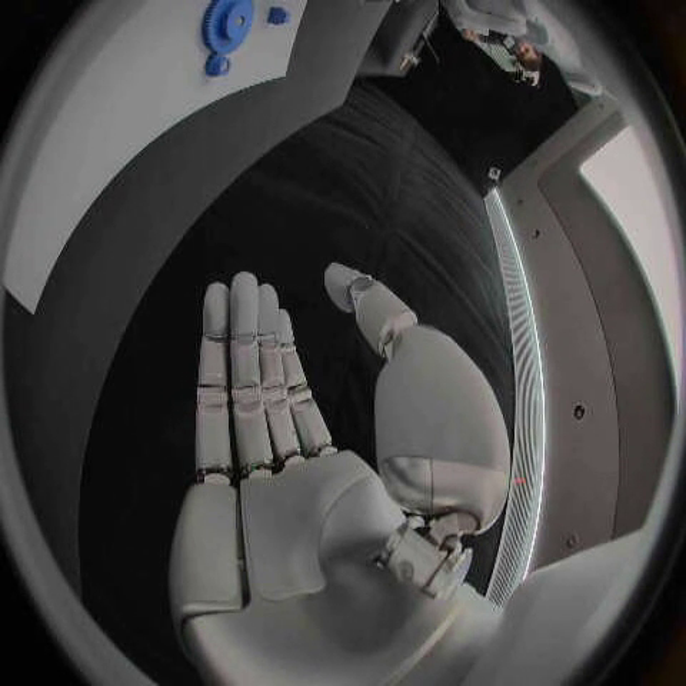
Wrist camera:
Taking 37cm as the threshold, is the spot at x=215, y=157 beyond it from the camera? no
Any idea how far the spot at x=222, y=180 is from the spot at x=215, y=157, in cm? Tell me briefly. Approximately 5cm.
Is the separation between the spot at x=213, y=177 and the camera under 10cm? no
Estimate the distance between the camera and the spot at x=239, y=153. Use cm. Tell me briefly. Maybe 23cm.
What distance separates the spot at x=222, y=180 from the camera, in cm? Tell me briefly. Maybe 24cm.
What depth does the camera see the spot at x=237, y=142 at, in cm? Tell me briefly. About 21cm from the camera.
